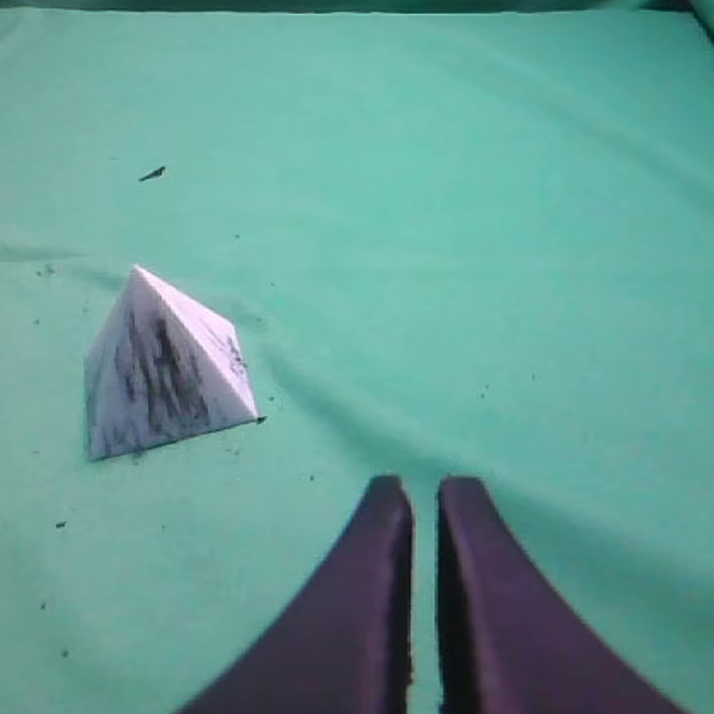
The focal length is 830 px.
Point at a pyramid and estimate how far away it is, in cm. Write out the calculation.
Location: (166, 368)
Opposite edges: (133, 272), (176, 440)
Span in the image = sqrt((176 - 133)**2 + (440 - 272)**2) = 173 px
True span ~ 6.5 cm
Distance from the camera = focal length * true span / span in the image = 830 * 6.5 / 173 = 31.2 cm
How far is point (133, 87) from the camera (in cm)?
56.3
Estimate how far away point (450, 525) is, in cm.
9.8
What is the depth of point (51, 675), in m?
0.24
